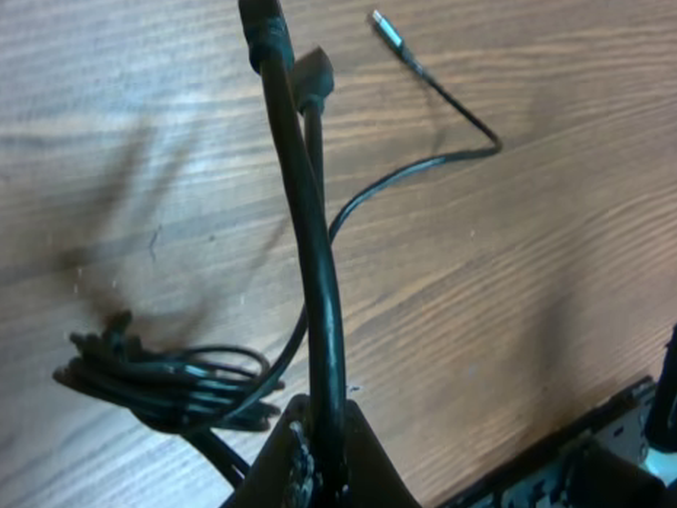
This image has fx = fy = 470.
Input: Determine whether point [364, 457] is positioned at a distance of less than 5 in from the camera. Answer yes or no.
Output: Yes.
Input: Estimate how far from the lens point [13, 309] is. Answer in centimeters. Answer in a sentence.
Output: Point [13, 309] appears at a camera distance of 25.4 cm.
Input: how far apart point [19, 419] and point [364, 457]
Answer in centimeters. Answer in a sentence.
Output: The real-world distance between point [19, 419] and point [364, 457] is approximately 27.7 cm.
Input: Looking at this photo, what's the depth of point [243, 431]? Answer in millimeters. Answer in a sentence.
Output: Relative to the camera, point [243, 431] sits at a depth of 326 mm.
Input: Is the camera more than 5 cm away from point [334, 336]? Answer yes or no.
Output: Yes.
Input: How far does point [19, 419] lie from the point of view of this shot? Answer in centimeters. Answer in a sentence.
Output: In this image, the depth of point [19, 419] is roughly 26.3 cm.
